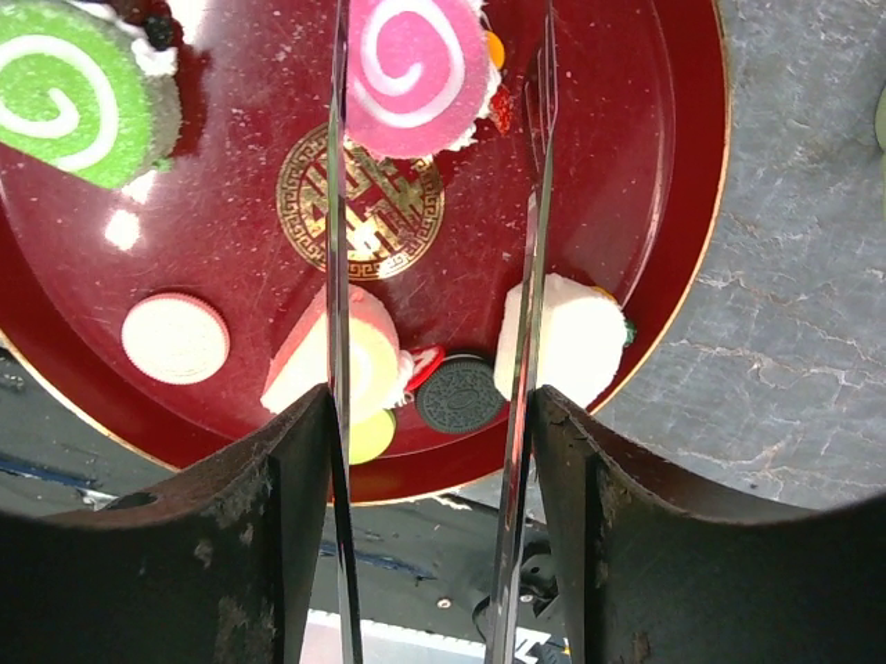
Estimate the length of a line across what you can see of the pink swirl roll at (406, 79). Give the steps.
True size ≈ 4.7 cm
Edges: (349, 79), (490, 79)
Apparent size = 490 - 349 = 141 px
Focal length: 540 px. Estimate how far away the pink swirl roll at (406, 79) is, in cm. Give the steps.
Distance = focal length × true size / apparent size = 540 × 4.7 / 141 = 18.0 cm
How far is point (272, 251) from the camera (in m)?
0.235
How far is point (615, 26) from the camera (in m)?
0.213
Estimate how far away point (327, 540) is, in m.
0.324
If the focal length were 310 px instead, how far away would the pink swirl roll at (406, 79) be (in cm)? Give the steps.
Distance = focal length × true size / apparent size = 310 × 4.7 / 141 = 10.3 cm
